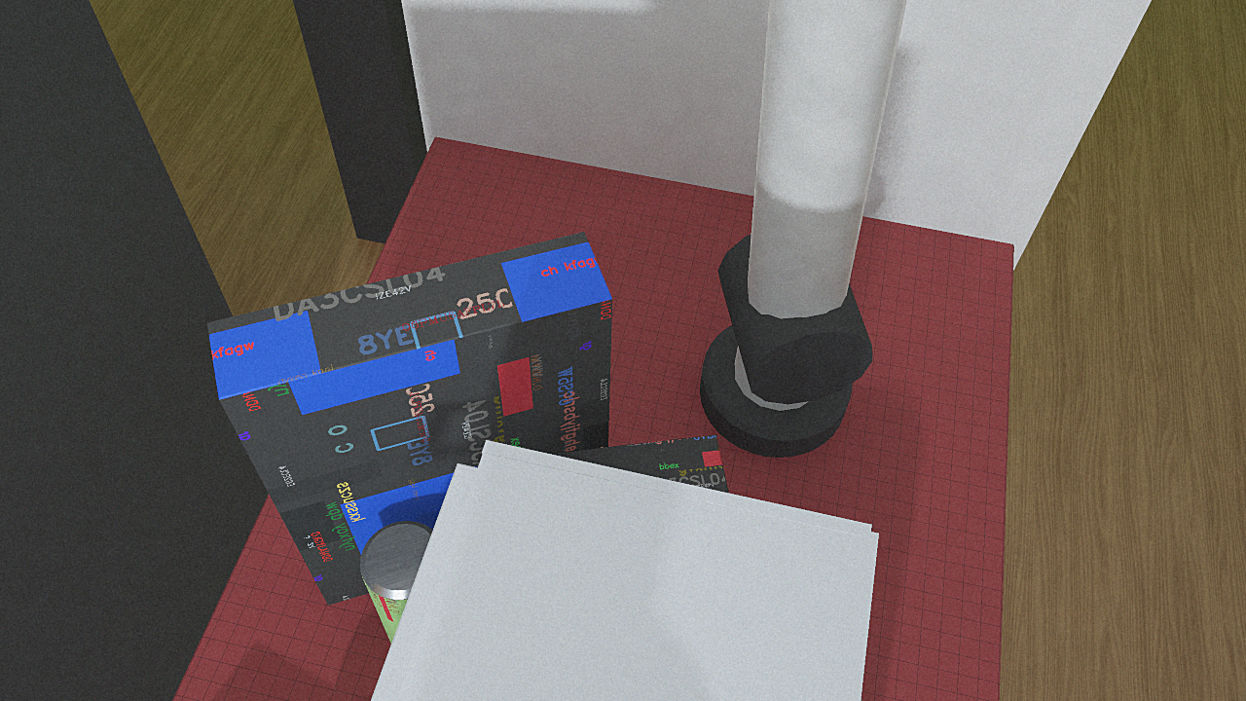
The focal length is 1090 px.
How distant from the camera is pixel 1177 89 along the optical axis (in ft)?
8.196

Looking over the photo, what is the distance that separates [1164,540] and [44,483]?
1.695 metres

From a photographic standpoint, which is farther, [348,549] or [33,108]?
[33,108]

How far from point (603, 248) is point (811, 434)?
0.893 ft

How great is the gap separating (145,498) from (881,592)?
3.140 feet

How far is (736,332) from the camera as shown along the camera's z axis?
80.7cm

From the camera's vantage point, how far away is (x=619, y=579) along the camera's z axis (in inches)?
17.95

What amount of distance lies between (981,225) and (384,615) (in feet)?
2.100

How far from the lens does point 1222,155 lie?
93.70 inches

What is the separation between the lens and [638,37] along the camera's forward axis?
36.25 inches

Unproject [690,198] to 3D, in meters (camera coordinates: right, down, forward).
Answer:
(0.065, -0.145, 1.039)

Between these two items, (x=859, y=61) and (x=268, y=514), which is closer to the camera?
(x=859, y=61)

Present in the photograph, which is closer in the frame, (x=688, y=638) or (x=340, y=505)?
(x=688, y=638)

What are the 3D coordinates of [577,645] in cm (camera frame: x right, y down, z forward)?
(-1.8, 11.9, 44.0)

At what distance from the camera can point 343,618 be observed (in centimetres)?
79.6

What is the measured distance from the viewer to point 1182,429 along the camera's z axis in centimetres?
197.7

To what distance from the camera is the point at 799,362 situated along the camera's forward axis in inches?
30.75
